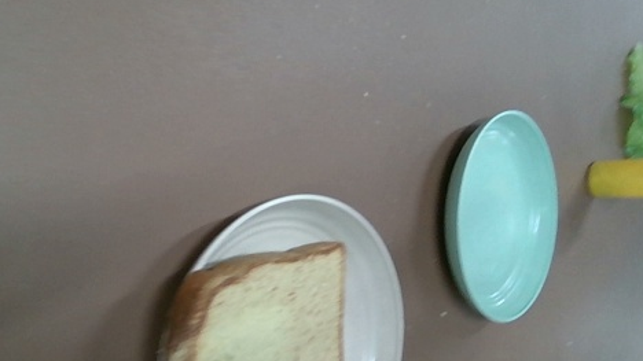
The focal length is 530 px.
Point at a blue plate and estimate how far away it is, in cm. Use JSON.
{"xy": [500, 214], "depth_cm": 53.2}
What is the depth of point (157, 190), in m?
0.290
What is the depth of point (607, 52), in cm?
73.5
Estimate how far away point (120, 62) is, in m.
0.273
